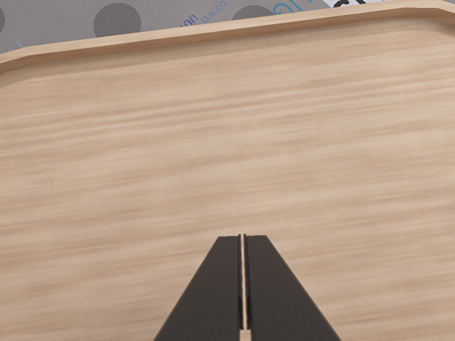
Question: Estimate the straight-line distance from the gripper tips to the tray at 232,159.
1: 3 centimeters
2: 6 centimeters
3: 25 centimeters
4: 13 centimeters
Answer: 2: 6 centimeters

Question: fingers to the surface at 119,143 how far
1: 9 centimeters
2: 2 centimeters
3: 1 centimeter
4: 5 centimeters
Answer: 1: 9 centimeters

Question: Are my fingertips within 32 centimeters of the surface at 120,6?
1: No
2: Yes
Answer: 2: Yes

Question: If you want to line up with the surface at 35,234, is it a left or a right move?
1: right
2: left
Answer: 2: left

